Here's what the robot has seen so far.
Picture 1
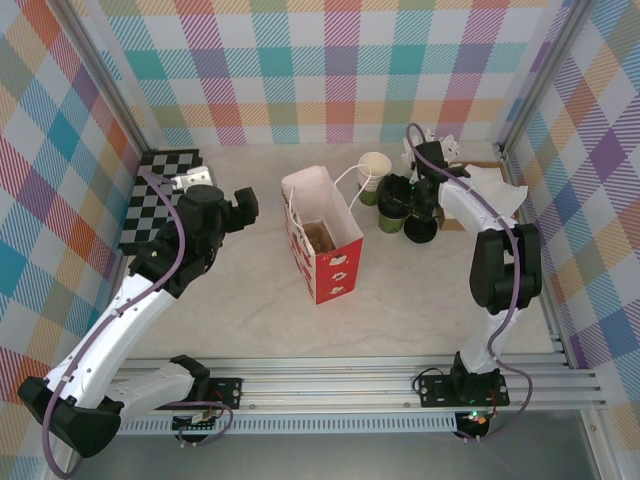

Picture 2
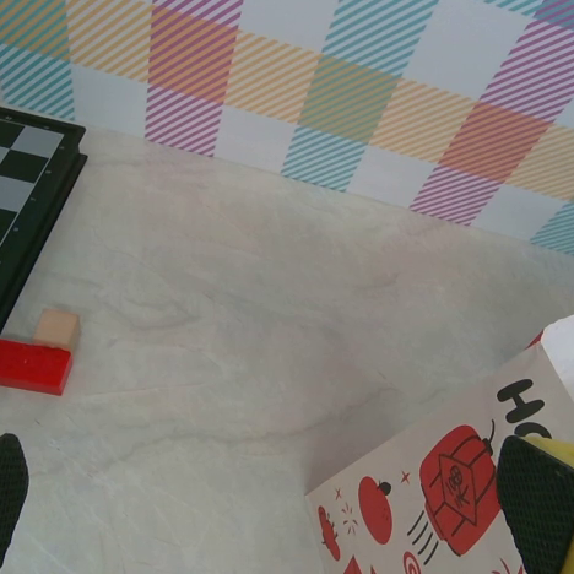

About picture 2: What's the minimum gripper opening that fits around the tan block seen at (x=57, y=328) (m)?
0.033
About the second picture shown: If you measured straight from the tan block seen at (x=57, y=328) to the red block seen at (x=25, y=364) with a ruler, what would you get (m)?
0.037
